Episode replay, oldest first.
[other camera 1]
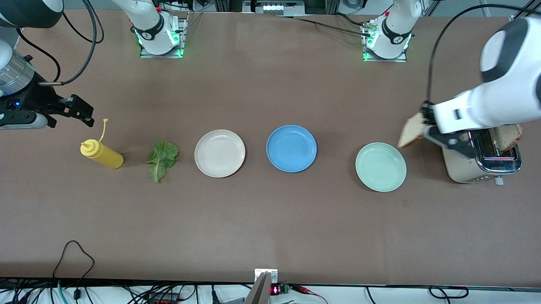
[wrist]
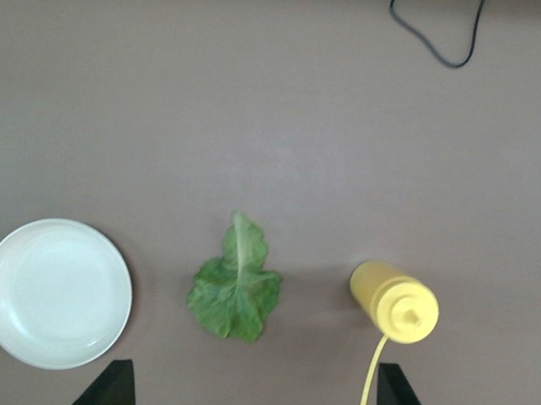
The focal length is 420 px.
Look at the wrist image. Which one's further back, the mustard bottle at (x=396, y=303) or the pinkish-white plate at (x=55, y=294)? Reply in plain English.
Out of the mustard bottle at (x=396, y=303) and the pinkish-white plate at (x=55, y=294), the one further from the camera is the pinkish-white plate.

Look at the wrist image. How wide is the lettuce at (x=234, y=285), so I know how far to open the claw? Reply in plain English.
For the lettuce at (x=234, y=285), the width is 11.1 cm.

